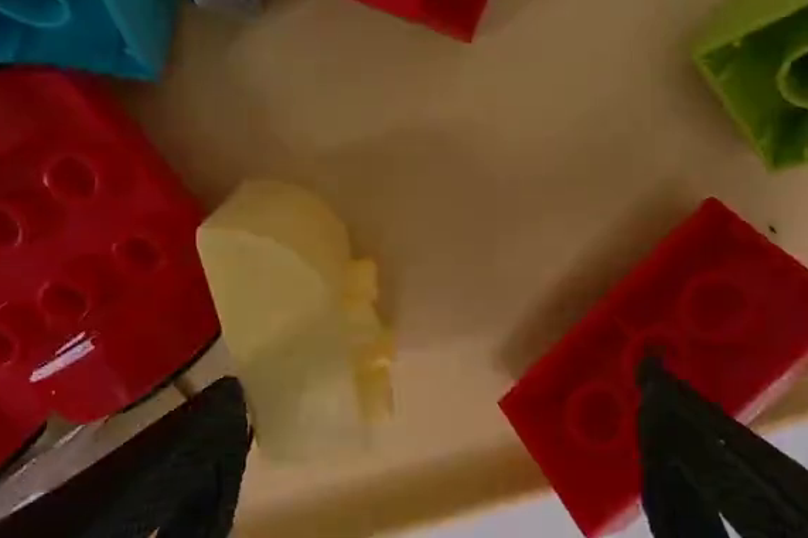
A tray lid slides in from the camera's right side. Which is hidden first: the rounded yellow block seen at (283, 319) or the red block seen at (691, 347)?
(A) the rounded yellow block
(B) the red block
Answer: (B)
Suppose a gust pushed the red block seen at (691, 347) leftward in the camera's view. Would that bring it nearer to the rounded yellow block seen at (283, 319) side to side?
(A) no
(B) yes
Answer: (B)
